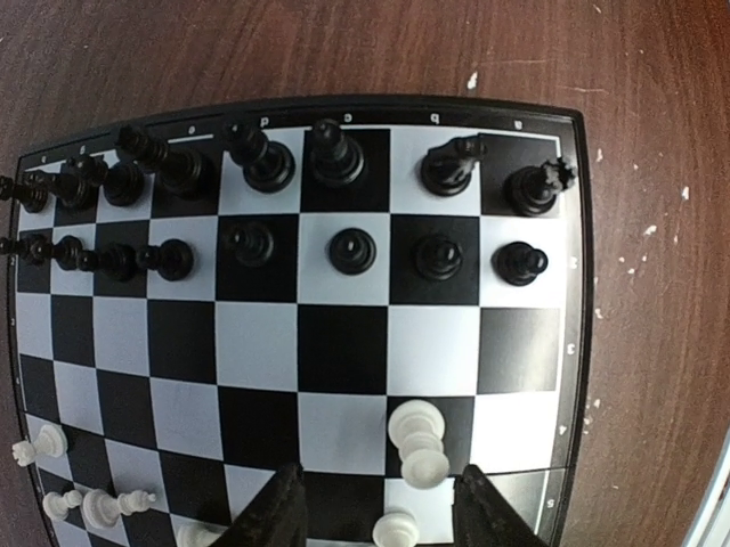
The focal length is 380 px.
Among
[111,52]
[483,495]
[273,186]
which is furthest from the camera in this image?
[111,52]

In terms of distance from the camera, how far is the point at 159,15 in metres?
0.153

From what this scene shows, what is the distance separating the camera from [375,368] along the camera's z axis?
130 mm

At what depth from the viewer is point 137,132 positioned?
0.308 feet

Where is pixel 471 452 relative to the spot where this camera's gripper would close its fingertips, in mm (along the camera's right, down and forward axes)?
(34, 9, 36)

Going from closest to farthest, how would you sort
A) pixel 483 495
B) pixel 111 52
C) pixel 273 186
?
pixel 483 495 → pixel 273 186 → pixel 111 52

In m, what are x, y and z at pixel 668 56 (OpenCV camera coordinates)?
(0.160, -0.124, 0.142)

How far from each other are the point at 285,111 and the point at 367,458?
0.132 meters

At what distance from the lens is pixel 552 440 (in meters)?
0.128

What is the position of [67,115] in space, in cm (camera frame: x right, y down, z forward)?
(-17.4, -9.6, 15.5)

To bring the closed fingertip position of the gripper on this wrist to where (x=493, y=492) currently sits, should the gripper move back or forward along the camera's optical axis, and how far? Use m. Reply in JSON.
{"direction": "back", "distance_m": 0.018}

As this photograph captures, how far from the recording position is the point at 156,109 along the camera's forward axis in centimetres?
15.2

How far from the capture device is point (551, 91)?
14.5 centimetres

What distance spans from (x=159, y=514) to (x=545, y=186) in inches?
8.03

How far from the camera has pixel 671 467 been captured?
0.141 meters

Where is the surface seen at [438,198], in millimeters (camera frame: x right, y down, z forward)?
(22, -30, 130)

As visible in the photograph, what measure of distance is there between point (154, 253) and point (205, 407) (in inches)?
2.40

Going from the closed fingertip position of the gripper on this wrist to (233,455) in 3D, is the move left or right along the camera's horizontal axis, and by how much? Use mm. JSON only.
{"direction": "left", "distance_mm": 56}

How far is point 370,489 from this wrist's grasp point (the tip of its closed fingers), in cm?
4.4

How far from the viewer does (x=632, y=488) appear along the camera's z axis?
142 millimetres

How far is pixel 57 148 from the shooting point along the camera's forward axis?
0.138m

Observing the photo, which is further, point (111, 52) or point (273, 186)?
point (111, 52)

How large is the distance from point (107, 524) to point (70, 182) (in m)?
0.152

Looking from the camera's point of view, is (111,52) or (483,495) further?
(111,52)

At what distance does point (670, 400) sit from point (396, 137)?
17.2 centimetres

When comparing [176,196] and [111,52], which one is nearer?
[176,196]

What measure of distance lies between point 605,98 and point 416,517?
200 millimetres
